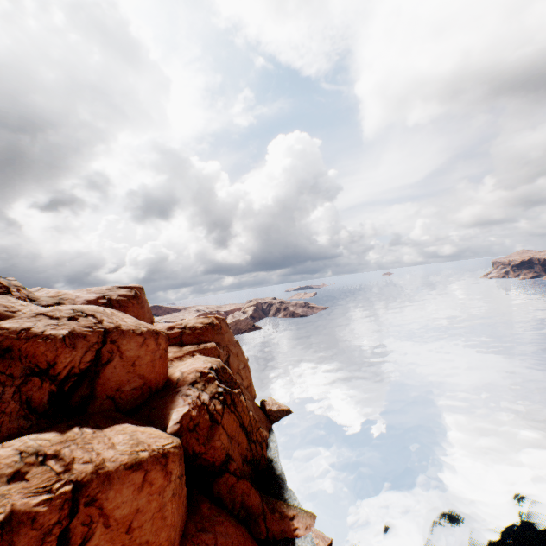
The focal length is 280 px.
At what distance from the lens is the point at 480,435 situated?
38816mm

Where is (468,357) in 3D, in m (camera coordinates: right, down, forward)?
(46.44, 20.27, 65.86)

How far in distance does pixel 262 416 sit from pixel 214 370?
17967 mm

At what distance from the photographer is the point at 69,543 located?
57.0 ft

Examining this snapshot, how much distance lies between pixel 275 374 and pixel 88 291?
49.6 metres

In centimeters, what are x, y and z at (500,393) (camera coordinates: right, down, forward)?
(3982, 2129, 4855)

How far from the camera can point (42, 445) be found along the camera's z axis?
1952 centimetres

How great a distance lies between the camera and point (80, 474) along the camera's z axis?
62.0 ft

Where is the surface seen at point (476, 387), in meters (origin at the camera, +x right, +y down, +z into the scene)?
(37.91, 21.55, 51.70)

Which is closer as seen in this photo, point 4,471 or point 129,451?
point 4,471

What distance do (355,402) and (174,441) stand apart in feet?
127

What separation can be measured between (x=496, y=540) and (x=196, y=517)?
2714cm

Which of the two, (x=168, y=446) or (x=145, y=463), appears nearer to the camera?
(x=145, y=463)

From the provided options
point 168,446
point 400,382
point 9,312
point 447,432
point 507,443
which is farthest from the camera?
point 400,382

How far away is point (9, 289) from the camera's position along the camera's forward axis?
101 feet

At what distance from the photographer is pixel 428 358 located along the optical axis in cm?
6889

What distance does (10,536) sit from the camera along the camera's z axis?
15.2 meters

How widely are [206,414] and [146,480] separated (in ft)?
33.2

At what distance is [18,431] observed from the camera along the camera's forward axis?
21616mm

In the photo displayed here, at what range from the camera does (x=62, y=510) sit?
56.0 ft

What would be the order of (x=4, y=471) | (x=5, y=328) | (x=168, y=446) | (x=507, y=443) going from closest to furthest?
1. (x=4, y=471)
2. (x=168, y=446)
3. (x=5, y=328)
4. (x=507, y=443)

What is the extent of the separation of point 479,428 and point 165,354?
46.2m
